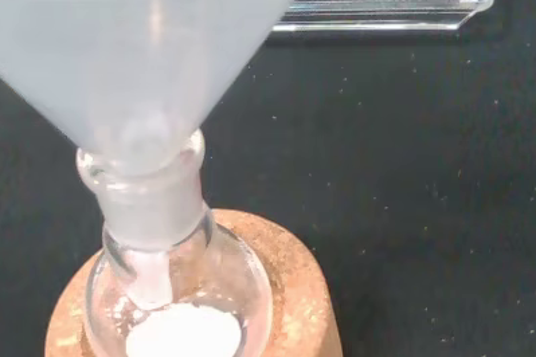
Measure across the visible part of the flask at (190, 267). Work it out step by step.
Physical size ≈ 4.5 cm
Edges: (86, 286), (257, 256)
Apparent size = √((257 − 86)² + (286 − 256)²) = 174 px
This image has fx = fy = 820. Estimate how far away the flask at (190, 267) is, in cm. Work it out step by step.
Distance = focal length × physical size / apparent size = 820 × 4.5 / 174 = 21.2 cm
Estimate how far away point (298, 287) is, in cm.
21.5
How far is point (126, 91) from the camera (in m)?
0.12
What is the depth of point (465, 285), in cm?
23.9
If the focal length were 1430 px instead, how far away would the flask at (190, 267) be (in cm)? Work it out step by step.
Distance = focal length × physical size / apparent size = 1430 × 4.5 / 174 = 37.0 cm
